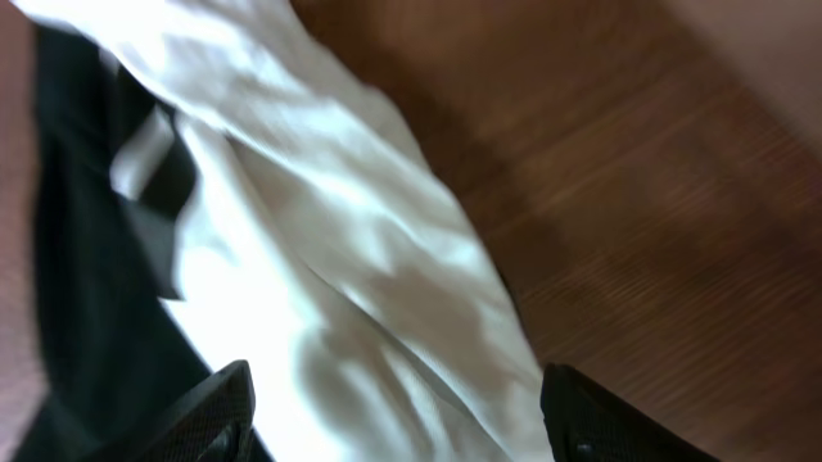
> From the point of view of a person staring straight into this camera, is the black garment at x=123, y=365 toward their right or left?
right
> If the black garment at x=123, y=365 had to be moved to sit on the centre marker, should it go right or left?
right
